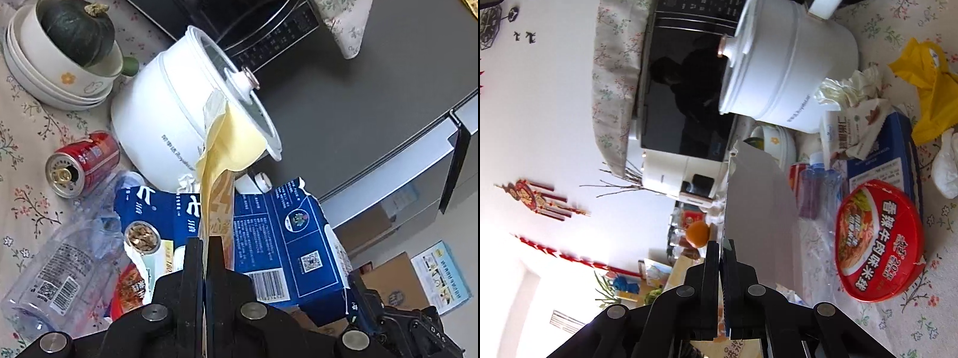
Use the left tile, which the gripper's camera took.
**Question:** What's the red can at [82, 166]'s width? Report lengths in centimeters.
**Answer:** 5.0

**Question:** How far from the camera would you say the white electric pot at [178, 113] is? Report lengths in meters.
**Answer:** 0.410

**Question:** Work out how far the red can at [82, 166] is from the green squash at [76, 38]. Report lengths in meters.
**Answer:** 0.157

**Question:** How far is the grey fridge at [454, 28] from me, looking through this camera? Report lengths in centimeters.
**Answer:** 56.8

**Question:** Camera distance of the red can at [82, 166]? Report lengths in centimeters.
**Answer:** 29.9

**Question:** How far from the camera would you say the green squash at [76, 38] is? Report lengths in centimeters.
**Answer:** 34.0

